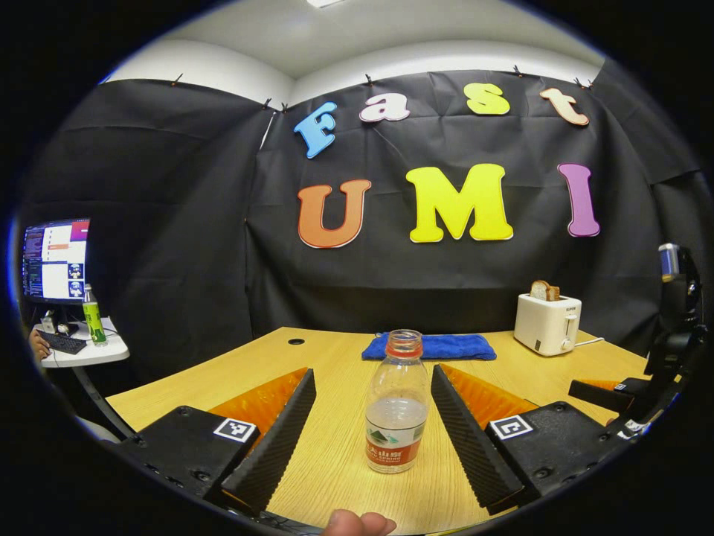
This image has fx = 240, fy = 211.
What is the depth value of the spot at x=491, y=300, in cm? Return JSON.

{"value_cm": 62.9}

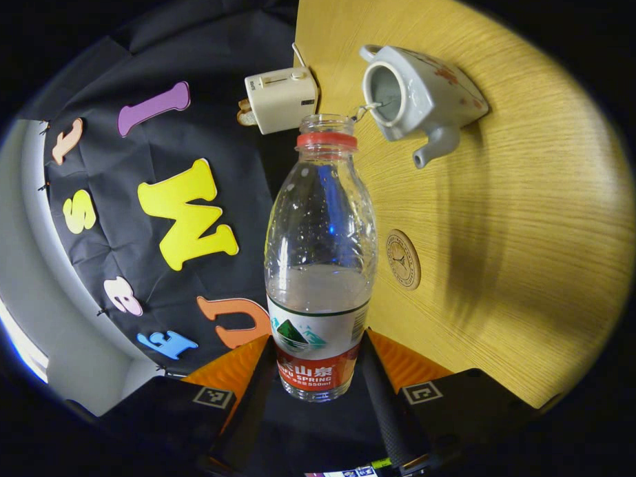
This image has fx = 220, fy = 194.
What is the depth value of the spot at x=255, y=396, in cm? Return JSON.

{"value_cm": 7.5}

